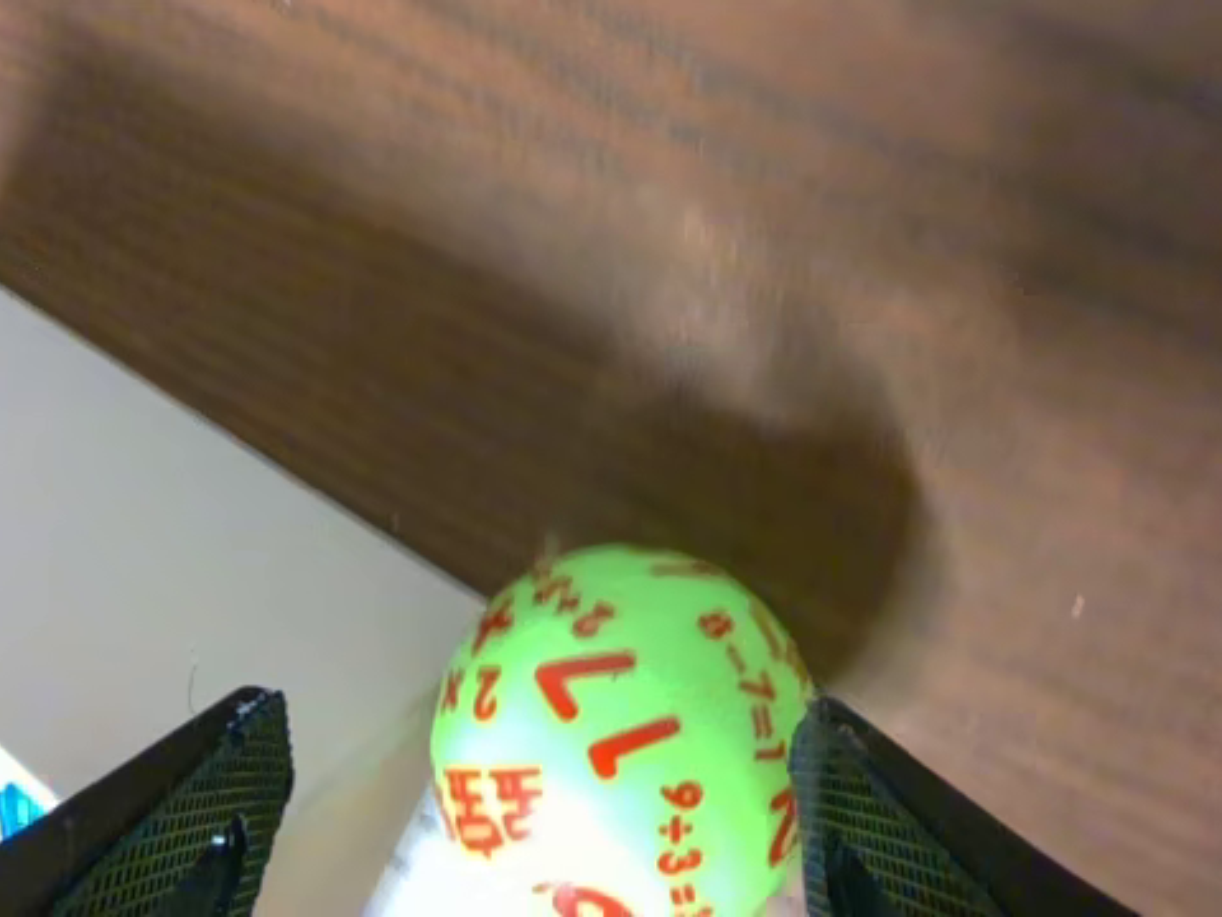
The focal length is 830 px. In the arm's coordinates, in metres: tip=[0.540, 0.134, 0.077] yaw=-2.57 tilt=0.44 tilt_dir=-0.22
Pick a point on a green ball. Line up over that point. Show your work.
Green ball: pixel (625, 686)
Where the gripper would land: (588, 678)
Gap right in the picture ≈ 0.005 m
Gap up in the picture ≈ -0.002 m
Picture right, in the arm's axes = (cos(yaw), sin(yaw)) = (cos(-2.57), sin(-2.57)) = (-0.841, -0.541)
Picture up, in the arm's axes = (-sin(yaw), cos(yaw)) = (0.541, -0.841)
Move = gap right × picture right + gap up × picture up = 0.005 × (-0.841, -0.541) + (-0.002) × (0.541, -0.841) = (-0.005, -0.001) m
Goal = tip + move = (0.540, 0.134) + (-0.005, -0.001) = (0.535, 0.133) m
Length of the move = √((-0.005)² + (-0.001)²) = 0.005 m
Lined up before moving (within 0.02 m)? 0.005 < 0.02, so yes
